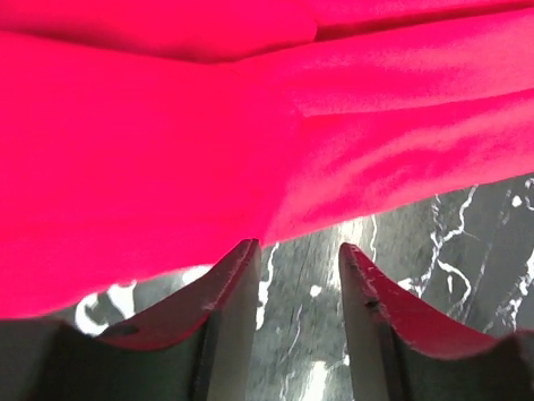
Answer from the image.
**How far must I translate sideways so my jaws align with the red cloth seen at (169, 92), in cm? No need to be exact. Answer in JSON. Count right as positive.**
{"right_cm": -5}

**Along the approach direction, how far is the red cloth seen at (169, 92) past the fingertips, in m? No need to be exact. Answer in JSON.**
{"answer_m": 0.05}

